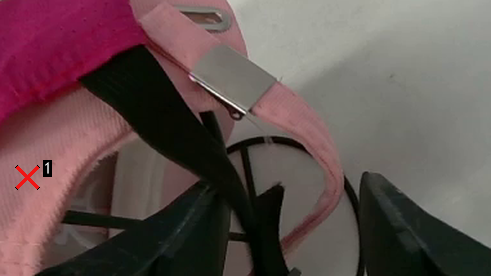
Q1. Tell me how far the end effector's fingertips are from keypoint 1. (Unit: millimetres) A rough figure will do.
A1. 68mm

